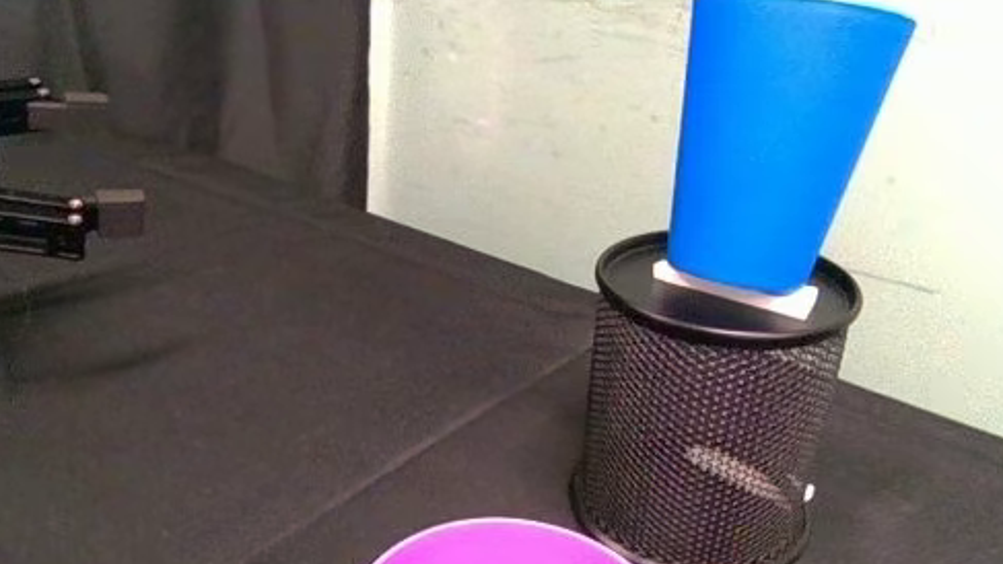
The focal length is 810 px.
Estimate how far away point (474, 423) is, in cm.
36.6
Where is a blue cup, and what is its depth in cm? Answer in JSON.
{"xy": [787, 81], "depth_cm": 22.0}
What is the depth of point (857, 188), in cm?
65.5
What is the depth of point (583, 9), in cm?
76.3
